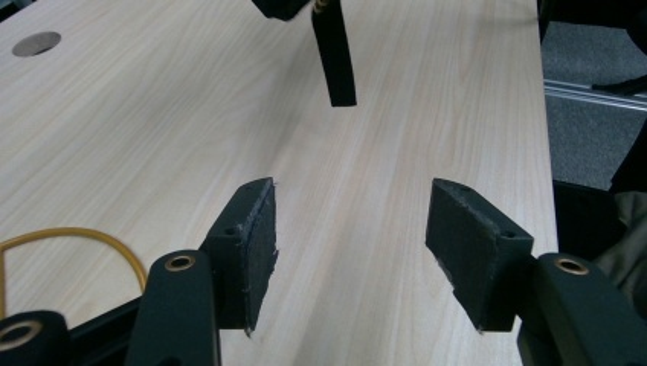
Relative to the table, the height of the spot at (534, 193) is 0.0cm.
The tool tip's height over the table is 9.5cm.
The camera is 19.2cm above the table.
